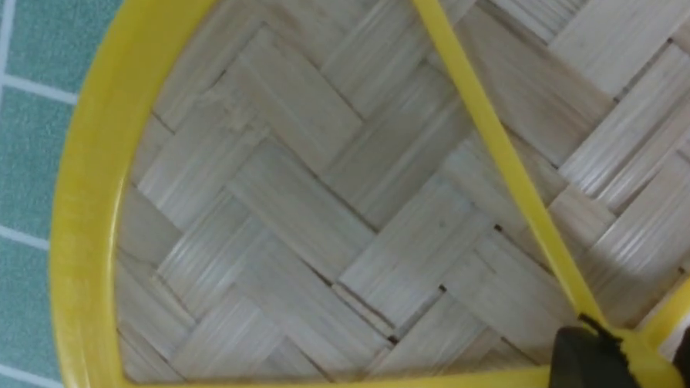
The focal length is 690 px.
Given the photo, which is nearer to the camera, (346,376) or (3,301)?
(346,376)

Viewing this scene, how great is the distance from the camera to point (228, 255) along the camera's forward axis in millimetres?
135

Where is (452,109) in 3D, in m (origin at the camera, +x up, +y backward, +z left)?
(0.015, -0.126, -0.020)

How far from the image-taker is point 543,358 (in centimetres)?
12.8

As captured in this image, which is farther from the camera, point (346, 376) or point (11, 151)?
point (11, 151)

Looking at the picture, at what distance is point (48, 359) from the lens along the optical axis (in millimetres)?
197

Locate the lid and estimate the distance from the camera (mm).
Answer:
(330, 213), 131 mm

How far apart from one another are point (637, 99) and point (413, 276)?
0.172ft

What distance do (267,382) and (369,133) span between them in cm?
5.3

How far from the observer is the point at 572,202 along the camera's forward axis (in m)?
0.12

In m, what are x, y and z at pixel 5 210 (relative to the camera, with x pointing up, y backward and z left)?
(-0.005, -0.191, 0.091)

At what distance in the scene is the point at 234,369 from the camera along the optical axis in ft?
0.45

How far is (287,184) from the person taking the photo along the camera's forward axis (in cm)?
13.2

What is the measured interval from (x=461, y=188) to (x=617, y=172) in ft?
0.09

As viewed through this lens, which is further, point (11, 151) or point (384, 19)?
point (11, 151)

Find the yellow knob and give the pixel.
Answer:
(654, 382)

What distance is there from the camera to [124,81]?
134 millimetres

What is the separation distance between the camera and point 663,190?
0.12 meters

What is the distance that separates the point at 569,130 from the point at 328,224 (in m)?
0.05
